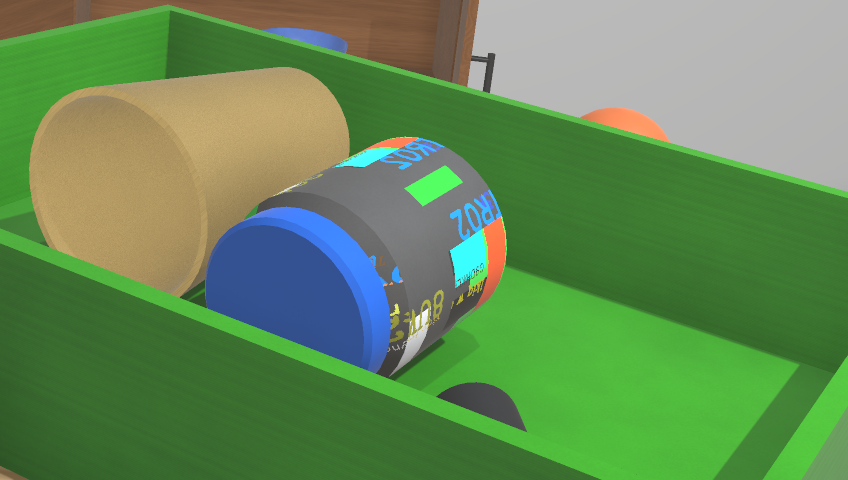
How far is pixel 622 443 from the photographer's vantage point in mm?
478

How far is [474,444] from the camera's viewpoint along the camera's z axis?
33.3cm

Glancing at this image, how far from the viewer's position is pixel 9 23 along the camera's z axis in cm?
203.0

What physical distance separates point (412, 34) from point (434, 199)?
205.1cm

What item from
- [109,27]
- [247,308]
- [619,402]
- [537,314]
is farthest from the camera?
[109,27]

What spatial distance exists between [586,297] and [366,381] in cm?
25.6

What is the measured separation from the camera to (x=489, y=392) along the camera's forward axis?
432mm

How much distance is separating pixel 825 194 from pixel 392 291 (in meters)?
0.187

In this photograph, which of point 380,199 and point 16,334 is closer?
point 16,334

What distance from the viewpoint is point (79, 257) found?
0.538 meters

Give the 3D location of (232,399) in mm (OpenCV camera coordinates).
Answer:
(-51, 43, 368)

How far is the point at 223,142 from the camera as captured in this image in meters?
0.507

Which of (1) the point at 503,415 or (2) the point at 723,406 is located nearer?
(1) the point at 503,415

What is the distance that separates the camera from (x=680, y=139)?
3372 millimetres

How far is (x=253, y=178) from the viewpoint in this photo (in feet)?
1.702

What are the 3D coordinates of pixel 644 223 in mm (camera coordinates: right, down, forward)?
(92, -7, 572)

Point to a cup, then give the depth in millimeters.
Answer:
[144, 183], 573 millimeters

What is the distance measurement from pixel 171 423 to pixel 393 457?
2.84 inches
